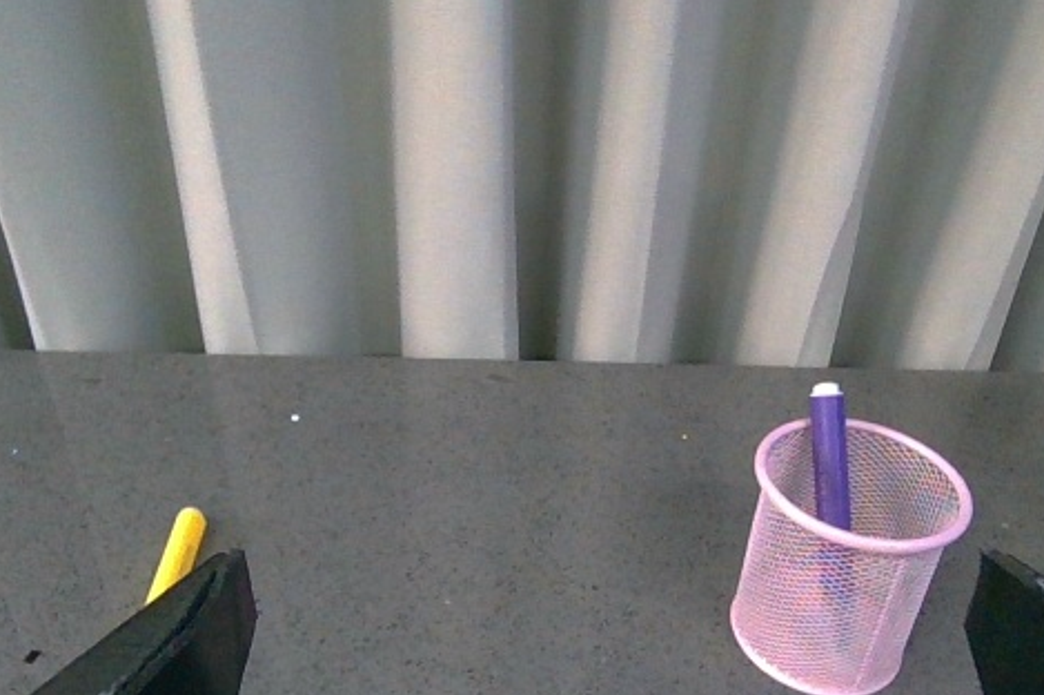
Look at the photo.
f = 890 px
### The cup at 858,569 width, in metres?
About 0.076 m.

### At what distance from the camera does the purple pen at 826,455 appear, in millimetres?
About 402 mm.

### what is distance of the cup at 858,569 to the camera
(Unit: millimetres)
About 356 mm.

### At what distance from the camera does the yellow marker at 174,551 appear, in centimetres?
About 45.3 cm.

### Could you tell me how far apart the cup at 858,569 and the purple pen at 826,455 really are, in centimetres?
About 6.3 cm.

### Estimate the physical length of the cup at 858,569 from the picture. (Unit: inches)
About 4.9 in.

